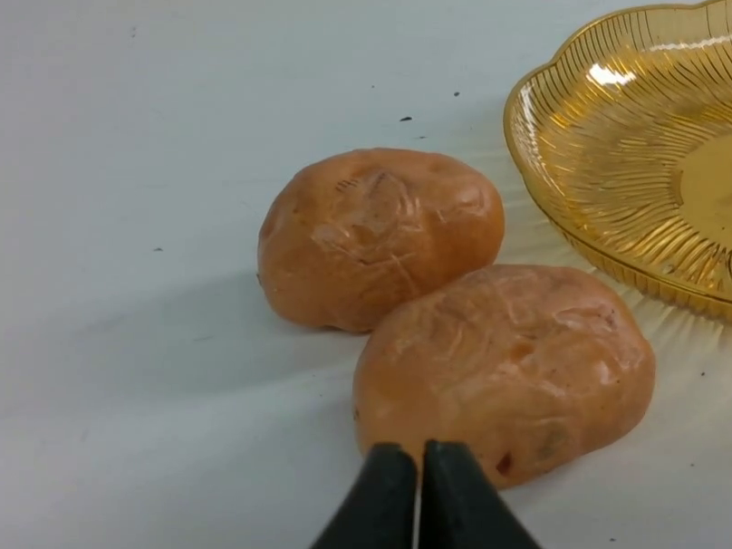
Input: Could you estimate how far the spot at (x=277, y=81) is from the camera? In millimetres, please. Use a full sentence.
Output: The camera is separated from the spot at (x=277, y=81) by 458 mm.
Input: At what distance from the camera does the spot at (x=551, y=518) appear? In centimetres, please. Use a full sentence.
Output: The spot at (x=551, y=518) lies at roughly 24.2 cm from the camera.
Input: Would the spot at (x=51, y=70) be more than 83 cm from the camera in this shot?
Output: No.
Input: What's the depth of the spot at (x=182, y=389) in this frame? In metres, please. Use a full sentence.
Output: From the viewpoint of this photo, the spot at (x=182, y=389) is 0.293 m away.
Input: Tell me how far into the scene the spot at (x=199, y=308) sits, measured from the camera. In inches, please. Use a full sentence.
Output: From the viewpoint of this photo, the spot at (x=199, y=308) is 12.7 in away.
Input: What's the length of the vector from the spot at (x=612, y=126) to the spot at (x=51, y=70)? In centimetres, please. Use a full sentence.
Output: The spot at (x=51, y=70) lies at a distance from the spot at (x=612, y=126) of about 31.5 cm.
